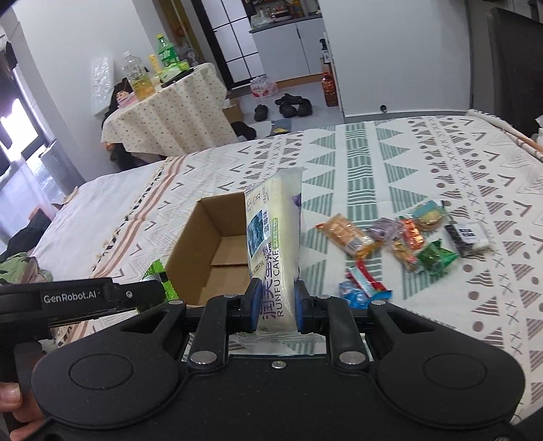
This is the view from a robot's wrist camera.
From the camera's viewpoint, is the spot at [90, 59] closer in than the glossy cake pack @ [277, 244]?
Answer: no
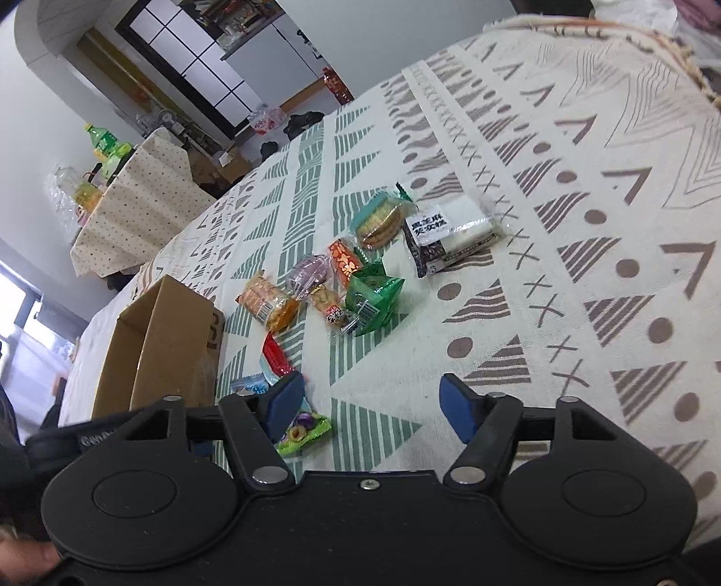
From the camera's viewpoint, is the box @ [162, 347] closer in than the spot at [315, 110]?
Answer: yes
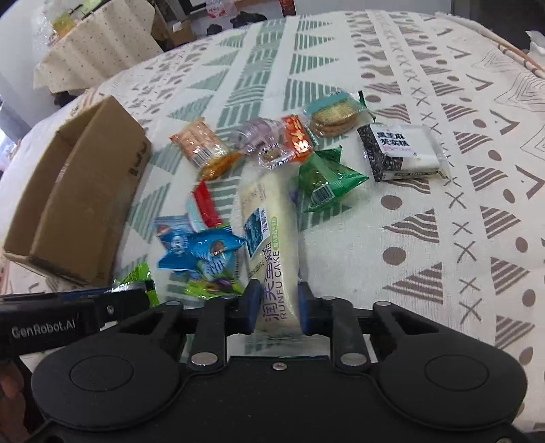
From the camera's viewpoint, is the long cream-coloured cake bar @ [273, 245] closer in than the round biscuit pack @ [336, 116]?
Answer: yes
